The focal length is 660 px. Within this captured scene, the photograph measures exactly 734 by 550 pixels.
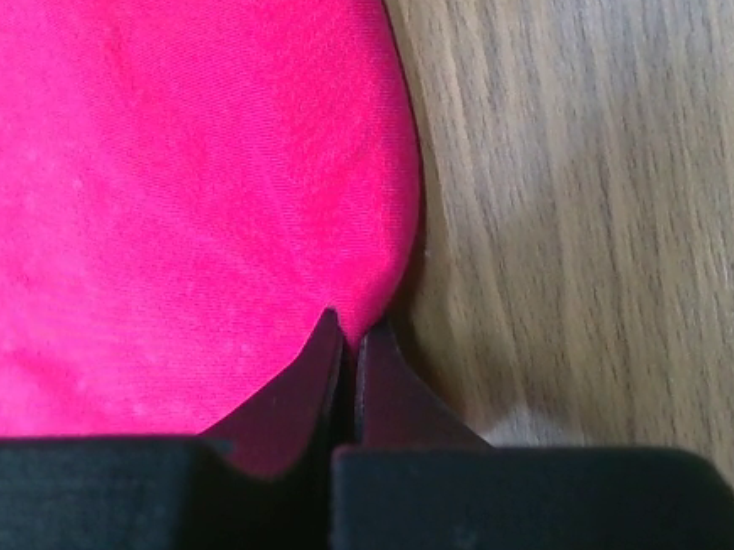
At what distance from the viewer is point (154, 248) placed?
171mm

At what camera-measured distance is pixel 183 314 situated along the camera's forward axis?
172mm

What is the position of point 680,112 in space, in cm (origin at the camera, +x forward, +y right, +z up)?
(11.0, 5.4, 2.8)

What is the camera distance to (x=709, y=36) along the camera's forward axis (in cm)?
10.5

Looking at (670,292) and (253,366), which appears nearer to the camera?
(670,292)

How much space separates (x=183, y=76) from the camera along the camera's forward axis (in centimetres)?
15.3

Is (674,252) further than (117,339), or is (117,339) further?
(117,339)

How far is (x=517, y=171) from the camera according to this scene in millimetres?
128

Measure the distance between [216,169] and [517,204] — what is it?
0.231 feet

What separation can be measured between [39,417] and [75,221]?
0.230ft

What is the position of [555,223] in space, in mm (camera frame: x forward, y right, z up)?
(127, 37, 10)

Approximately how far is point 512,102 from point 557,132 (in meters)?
0.011

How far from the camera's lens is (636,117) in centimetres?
11.4

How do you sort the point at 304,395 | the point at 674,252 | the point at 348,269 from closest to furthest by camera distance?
1. the point at 304,395
2. the point at 674,252
3. the point at 348,269

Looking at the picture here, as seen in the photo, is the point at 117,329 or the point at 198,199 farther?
the point at 117,329

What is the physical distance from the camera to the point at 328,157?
13.9 centimetres

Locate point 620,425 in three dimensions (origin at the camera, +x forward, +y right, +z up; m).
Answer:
(0.131, 0.050, -0.030)

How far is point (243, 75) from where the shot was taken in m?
0.144

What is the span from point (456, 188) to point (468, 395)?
0.046m

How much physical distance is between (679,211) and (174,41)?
11.5cm

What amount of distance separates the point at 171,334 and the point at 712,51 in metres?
0.140

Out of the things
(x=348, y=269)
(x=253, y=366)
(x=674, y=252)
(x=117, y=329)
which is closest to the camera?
(x=674, y=252)

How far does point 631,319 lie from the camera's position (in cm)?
12.4
